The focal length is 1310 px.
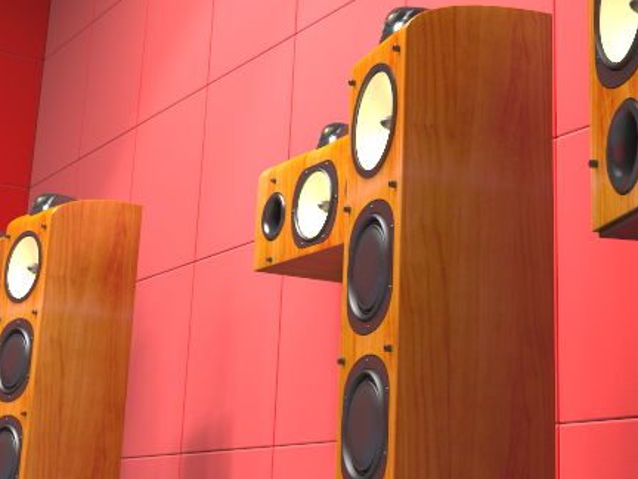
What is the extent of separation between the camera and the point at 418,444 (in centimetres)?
165

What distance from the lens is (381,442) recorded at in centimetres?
167

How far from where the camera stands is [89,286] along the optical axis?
3013mm

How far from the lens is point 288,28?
329cm

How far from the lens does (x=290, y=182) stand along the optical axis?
105 inches

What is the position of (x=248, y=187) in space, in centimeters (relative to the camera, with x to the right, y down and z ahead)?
(-18, -13, 336)

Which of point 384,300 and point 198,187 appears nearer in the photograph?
point 384,300

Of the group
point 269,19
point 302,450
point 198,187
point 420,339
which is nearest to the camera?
point 420,339

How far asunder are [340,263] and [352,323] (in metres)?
0.82

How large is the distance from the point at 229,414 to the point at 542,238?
1641 millimetres

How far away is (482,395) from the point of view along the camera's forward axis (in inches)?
66.7

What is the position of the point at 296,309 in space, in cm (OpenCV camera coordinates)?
(-5, 16, 305)

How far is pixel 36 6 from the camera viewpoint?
5081 mm

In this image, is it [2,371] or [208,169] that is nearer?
[2,371]

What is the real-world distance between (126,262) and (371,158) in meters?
1.35

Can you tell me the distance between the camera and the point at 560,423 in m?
2.21

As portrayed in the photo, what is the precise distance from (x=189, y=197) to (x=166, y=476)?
2.44ft

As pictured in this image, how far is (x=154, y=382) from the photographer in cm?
369

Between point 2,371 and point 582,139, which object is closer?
point 582,139

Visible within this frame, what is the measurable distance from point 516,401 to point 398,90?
1.44 ft

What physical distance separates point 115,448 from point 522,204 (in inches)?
59.8

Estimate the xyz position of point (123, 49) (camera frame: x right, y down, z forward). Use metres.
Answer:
(-0.64, -0.62, 4.32)

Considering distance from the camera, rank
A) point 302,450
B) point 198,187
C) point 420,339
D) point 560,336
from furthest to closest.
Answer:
point 198,187, point 302,450, point 560,336, point 420,339
